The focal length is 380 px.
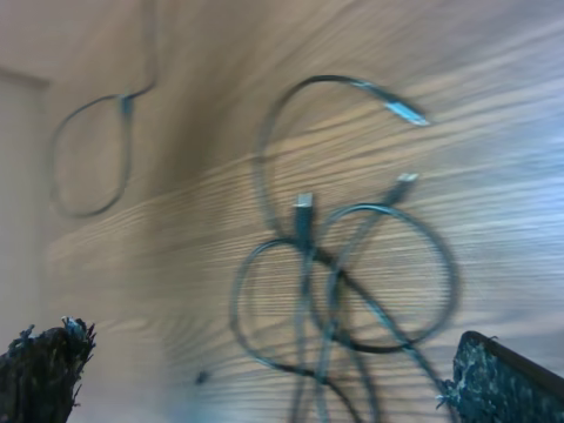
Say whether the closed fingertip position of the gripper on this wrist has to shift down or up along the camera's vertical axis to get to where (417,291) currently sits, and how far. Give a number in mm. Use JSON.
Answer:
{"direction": "down", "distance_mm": 22}

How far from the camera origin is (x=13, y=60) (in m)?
0.781

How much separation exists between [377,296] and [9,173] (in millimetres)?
873

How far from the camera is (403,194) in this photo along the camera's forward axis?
279 mm

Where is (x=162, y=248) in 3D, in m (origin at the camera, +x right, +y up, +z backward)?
(-0.156, -0.049, -0.497)

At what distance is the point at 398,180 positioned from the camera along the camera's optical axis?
0.282 metres

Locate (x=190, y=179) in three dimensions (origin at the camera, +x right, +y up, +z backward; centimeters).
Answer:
(-11.1, 3.9, -46.2)

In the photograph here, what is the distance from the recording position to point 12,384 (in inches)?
2.69

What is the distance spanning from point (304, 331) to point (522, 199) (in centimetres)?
19.7

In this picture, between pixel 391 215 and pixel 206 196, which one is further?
pixel 206 196

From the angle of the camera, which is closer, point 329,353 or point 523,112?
point 523,112

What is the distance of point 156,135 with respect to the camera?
1.715 ft

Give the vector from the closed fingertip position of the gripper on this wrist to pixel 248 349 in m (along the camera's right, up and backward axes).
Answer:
(-0.031, -0.104, -0.286)

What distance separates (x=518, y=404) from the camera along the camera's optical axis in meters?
0.075

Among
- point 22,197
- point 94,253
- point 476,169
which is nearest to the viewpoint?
point 476,169

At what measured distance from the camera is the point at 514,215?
0.232 metres

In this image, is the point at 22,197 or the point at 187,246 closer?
the point at 187,246

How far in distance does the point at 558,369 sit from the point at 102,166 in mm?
650

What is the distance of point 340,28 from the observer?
0.323 m

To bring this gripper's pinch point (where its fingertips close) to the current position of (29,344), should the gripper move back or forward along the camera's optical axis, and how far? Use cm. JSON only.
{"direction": "back", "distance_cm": 1.9}

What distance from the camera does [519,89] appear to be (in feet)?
0.762

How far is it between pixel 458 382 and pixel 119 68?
0.668 metres

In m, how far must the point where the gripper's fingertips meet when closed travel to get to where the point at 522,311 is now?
0.196

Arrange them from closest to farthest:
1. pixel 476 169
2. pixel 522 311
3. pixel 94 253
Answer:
pixel 522 311 → pixel 476 169 → pixel 94 253

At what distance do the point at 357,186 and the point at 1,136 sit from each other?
87.2 centimetres

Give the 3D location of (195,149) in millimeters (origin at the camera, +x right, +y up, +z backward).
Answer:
(-104, 74, -457)
